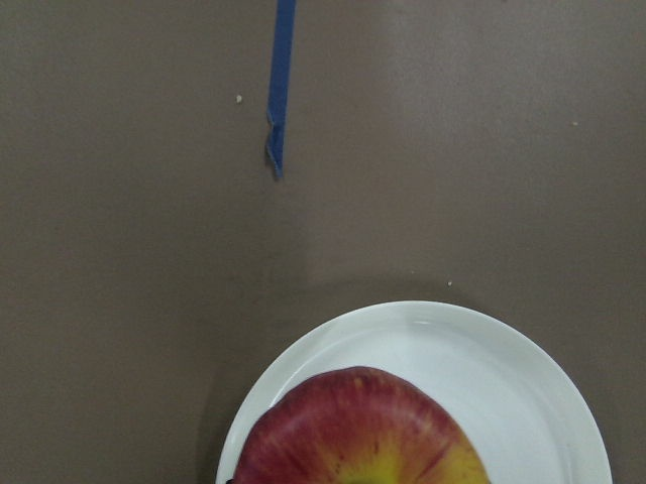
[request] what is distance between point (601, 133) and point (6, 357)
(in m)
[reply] approx 0.331 m
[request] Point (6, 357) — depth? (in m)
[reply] Estimated at 0.228 m.
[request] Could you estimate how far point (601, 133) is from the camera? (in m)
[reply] About 0.260 m.
